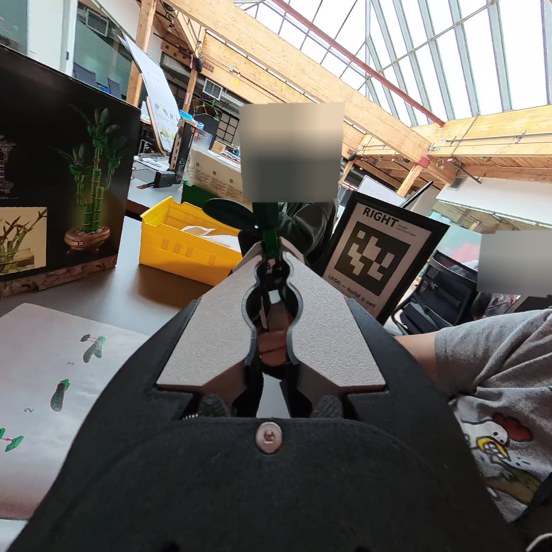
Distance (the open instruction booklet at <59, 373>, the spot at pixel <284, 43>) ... 266 inches
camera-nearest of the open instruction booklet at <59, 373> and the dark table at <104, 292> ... The open instruction booklet
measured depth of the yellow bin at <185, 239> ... 18 inches
